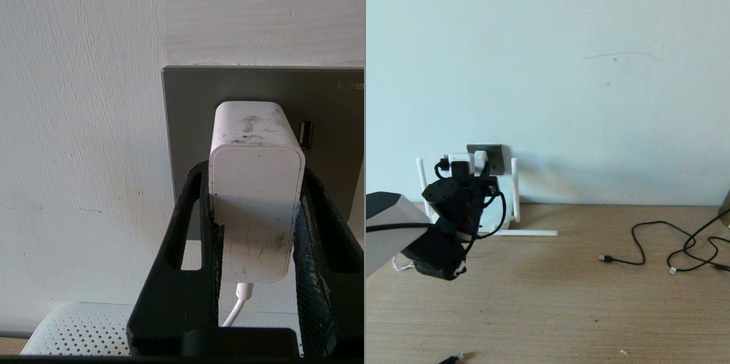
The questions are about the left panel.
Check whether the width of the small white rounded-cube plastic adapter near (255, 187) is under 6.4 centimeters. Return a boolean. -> True
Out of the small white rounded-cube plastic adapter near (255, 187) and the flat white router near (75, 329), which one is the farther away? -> Probably the flat white router.
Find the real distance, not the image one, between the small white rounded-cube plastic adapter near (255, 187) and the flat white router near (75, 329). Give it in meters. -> About 0.166 meters, straight-line.
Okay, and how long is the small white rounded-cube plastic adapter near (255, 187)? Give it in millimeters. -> Maybe 69 millimeters.
